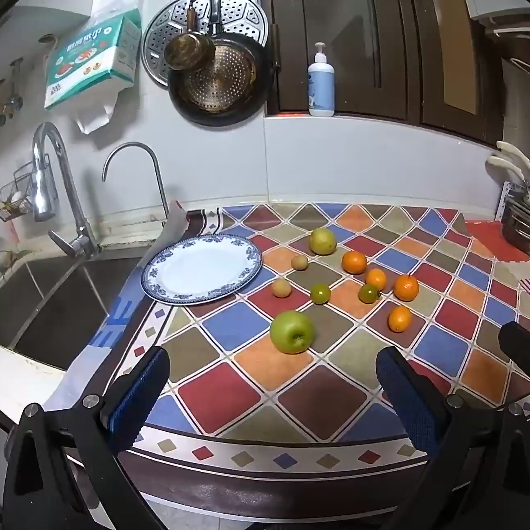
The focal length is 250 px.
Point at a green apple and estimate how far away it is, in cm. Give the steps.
Pixel: (292, 334)
Edge pixels: (276, 316), (307, 348)
Span in the image = sqrt((307 - 276)**2 + (348 - 316)**2) = 45 px
True span ~ 4.9 cm
Distance from the camera = focal length * true span / span in the image = 250 * 4.9 / 45 = 27.2 cm
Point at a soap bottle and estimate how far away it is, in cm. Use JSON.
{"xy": [319, 72], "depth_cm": 40.4}
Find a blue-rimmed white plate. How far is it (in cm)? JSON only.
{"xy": [199, 269], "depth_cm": 43.7}
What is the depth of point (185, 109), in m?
0.43
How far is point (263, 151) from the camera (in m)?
0.52
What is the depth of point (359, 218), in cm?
55.8
